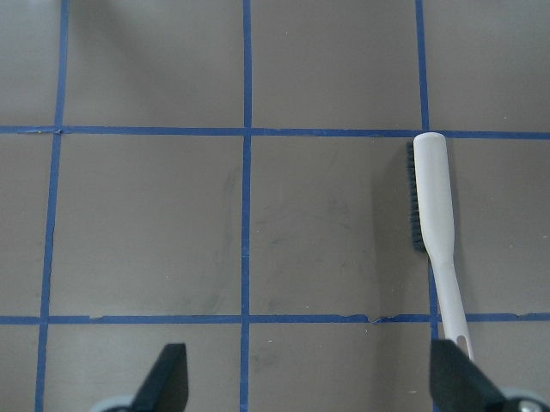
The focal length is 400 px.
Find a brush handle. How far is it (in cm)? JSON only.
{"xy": [430, 146], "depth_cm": 47.4}
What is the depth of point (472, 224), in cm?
52.0
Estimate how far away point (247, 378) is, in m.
0.488
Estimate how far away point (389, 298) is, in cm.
50.6
